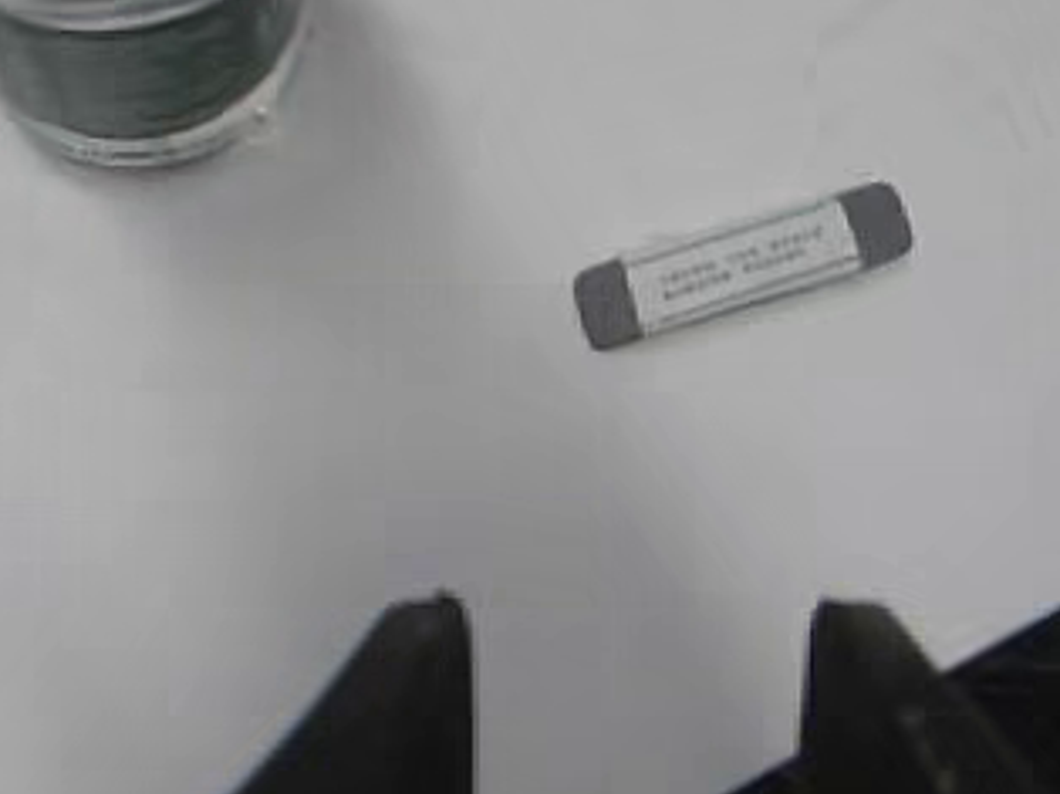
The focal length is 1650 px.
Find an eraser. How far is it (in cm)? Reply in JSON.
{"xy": [815, 244], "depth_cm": 32.1}
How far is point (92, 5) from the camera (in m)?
0.222
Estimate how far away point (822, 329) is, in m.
0.319
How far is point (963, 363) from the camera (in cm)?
32.3
